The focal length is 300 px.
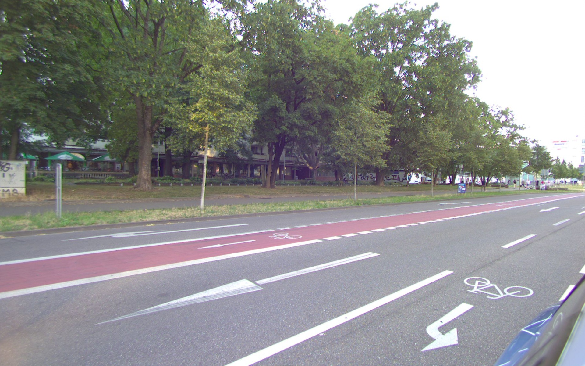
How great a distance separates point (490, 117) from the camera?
159 ft

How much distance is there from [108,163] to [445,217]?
40.3 meters

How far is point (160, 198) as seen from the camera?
50.7 ft

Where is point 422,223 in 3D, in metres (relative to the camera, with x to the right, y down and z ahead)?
(4.66, 1.47, 10.49)

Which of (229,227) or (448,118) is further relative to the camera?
(448,118)

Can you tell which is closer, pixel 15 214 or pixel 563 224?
pixel 15 214

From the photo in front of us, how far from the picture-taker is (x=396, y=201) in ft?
62.9

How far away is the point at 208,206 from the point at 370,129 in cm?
1017

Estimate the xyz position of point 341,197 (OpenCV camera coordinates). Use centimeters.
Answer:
(379, 121, 2163)

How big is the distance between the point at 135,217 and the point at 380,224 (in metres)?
7.99

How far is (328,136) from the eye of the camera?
22659mm

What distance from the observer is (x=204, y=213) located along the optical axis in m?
11.4

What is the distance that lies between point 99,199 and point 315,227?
1055cm

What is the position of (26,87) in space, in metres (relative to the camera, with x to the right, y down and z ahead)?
(-8.85, -2.98, 10.20)

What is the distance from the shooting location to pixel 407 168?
1304 inches

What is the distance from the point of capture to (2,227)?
7.79 meters

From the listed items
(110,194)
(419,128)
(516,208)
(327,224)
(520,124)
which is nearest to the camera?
(327,224)

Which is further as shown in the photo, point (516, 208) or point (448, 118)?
point (448, 118)

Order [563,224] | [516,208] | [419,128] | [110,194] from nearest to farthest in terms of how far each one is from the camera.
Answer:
[563,224] → [110,194] → [516,208] → [419,128]

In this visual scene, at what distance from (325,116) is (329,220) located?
978 centimetres

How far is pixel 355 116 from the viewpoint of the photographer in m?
18.0

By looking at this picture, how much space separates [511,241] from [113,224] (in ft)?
35.7

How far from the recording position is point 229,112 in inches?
447
